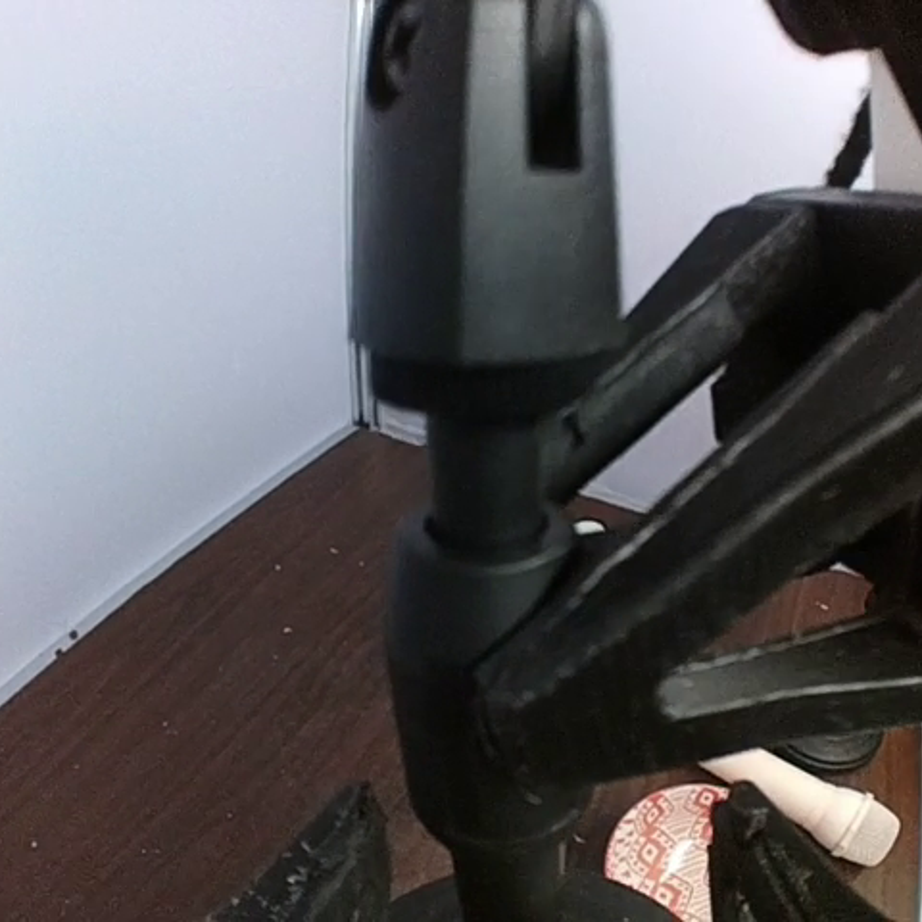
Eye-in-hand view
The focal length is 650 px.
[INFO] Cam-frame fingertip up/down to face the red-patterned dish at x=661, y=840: Down.
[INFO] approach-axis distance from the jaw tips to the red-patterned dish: 175 mm.
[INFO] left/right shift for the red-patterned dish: Right by 72 mm.
